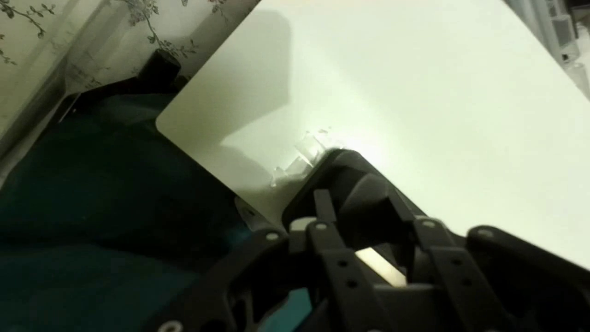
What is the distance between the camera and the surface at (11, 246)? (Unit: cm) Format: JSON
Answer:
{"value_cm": 21.9}
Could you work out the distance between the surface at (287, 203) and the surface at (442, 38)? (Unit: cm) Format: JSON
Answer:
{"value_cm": 12.7}
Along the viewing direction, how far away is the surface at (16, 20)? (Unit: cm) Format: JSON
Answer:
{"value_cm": 34.5}
